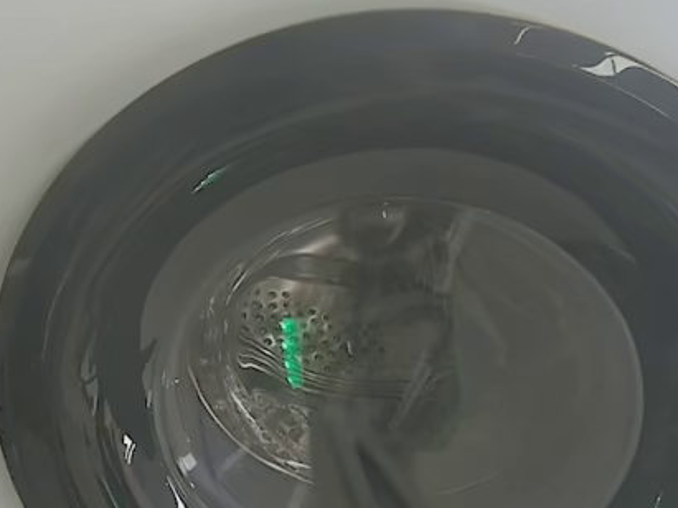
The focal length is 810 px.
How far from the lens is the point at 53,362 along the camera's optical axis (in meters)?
0.480

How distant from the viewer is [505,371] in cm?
54.0

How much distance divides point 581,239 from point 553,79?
10.2 cm

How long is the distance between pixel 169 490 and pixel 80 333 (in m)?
0.141

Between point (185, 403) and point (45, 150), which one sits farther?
point (185, 403)

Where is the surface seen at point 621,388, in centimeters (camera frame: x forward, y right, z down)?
(51.4, 15.9, 7.8)

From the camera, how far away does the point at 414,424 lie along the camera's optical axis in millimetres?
566

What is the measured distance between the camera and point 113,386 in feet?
1.635

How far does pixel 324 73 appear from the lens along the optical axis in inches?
15.84

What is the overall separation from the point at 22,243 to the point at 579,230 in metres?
0.303

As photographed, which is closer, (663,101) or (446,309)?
(663,101)

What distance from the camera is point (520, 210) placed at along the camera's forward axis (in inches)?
18.27

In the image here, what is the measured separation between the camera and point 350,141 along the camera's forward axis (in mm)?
432

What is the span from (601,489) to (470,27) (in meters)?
0.302

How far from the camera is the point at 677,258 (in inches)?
17.74

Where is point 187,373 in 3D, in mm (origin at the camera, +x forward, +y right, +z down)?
(540, -101, 79)

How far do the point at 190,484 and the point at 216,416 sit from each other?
5.4cm

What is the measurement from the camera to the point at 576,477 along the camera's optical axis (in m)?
0.546

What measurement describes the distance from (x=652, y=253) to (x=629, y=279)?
0.024 metres

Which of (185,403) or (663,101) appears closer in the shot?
(663,101)

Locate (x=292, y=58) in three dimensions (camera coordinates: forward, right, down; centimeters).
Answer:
(40.2, -2.3, -9.4)
